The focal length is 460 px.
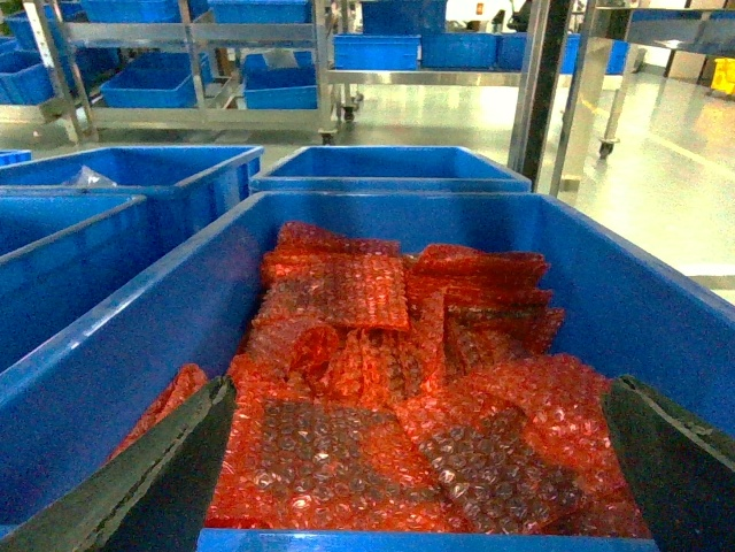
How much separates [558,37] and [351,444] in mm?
740

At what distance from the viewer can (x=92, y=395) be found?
0.221 m

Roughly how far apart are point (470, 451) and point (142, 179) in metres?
1.003

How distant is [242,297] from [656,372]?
34.2 centimetres

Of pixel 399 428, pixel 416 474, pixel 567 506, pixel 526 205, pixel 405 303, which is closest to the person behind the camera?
pixel 567 506

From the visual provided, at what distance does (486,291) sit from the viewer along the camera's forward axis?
46.1 cm

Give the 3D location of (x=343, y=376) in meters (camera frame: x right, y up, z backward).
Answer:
(-0.023, -0.064, -0.325)

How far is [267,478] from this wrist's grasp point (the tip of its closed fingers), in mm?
146

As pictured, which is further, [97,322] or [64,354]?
[97,322]

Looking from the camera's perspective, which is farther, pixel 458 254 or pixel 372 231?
pixel 372 231

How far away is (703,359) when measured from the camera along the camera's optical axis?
25.6cm

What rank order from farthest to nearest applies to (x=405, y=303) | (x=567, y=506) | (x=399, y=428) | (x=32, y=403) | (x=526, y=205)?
(x=526, y=205) → (x=405, y=303) → (x=399, y=428) → (x=567, y=506) → (x=32, y=403)

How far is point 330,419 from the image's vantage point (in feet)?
0.885

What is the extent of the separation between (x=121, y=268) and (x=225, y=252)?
168mm

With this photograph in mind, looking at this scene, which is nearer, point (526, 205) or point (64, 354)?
point (64, 354)

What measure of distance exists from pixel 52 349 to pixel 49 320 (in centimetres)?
21.5

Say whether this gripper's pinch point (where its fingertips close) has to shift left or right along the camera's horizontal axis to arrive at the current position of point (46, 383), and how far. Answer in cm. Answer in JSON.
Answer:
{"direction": "left", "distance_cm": 14.8}

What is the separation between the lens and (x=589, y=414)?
0.265 metres

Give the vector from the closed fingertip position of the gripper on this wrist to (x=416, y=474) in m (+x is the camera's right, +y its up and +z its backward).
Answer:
(0.012, -0.076, -0.139)

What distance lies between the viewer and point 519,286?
475 millimetres

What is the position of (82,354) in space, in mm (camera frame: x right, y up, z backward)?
(-138, -32, -214)

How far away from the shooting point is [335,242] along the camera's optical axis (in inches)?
20.33

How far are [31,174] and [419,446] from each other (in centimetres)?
83.5

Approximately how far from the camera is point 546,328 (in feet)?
1.471

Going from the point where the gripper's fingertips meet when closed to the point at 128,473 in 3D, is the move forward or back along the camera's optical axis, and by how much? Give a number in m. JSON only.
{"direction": "back", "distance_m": 0.031}

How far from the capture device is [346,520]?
20.4 cm

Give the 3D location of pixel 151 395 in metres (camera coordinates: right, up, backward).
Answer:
(-0.134, -0.065, -0.273)
